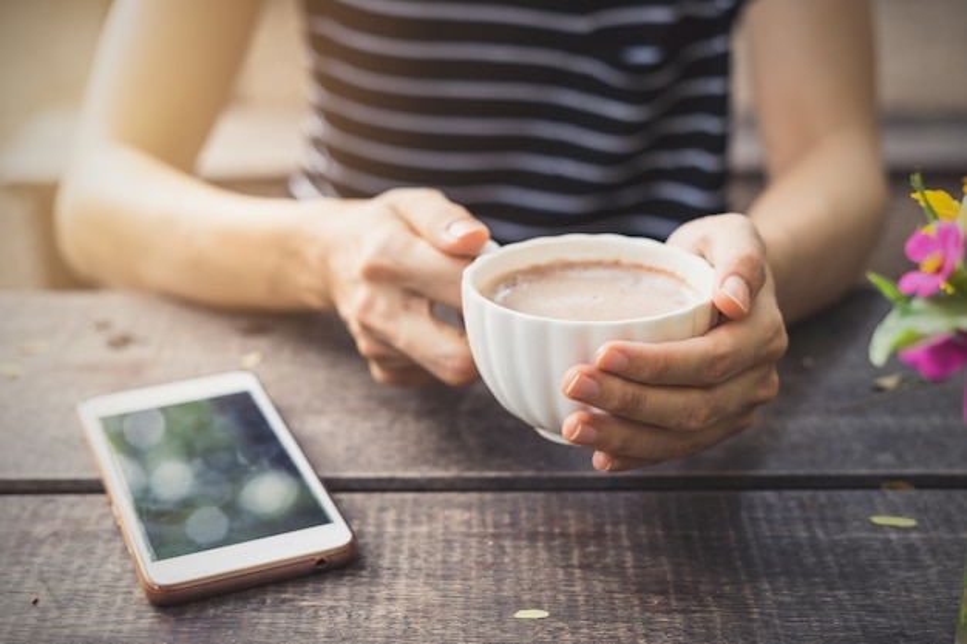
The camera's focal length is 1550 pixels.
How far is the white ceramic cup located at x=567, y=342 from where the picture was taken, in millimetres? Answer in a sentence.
It's 542 millimetres away.
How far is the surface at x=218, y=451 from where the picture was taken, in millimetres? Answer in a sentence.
It's 621 millimetres away.
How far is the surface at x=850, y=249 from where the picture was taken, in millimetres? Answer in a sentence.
It's 779 millimetres away.
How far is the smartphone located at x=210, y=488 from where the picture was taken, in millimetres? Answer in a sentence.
It's 593 millimetres away.
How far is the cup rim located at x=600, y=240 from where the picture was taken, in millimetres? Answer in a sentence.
It's 610 millimetres away.
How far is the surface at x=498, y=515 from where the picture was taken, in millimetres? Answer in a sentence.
It's 594 millimetres away.
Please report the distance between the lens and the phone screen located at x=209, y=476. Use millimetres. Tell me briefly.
602 millimetres or so.
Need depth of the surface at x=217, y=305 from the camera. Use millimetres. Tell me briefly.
Close to 772 millimetres.
